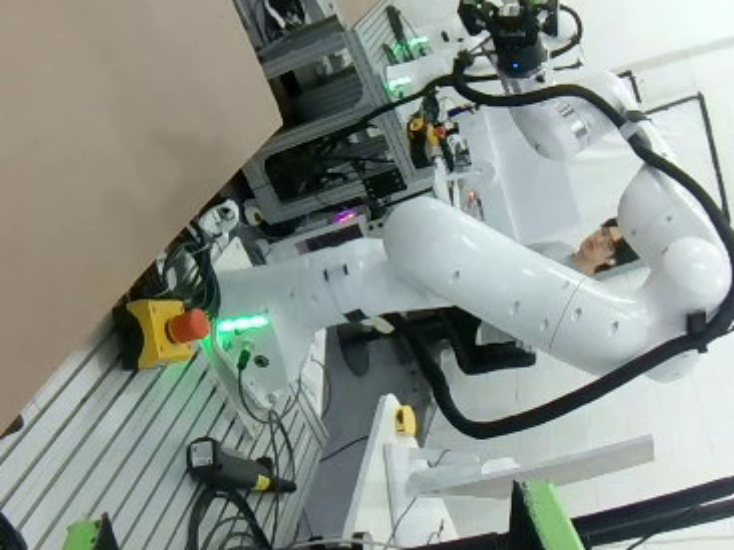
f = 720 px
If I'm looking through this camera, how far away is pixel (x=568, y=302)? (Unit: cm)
85.3cm.
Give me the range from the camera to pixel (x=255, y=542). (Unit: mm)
991mm.
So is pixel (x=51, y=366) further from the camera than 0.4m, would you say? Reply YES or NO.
YES.
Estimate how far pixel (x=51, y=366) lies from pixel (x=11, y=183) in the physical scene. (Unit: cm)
15.4cm.
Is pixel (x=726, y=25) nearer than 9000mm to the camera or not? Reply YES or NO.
YES.
